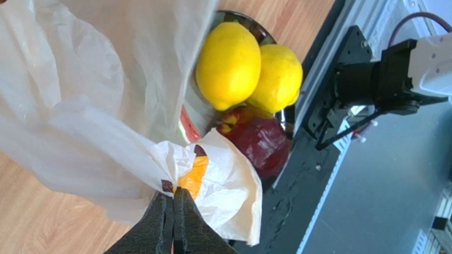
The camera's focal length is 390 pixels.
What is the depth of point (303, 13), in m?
0.543
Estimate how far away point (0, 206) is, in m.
0.324
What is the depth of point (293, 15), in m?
0.532
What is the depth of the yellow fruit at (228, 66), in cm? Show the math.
Physical span ≈ 9.2 cm
Endpoints: (219, 110), (238, 23)
Span in pixels = sqrt((238 - 219)^2 + (110 - 23)^2) = 89 px
Distance from the camera = focal length * physical span / span in pixels = 390 * 9.2 / 89 = 40.3 cm
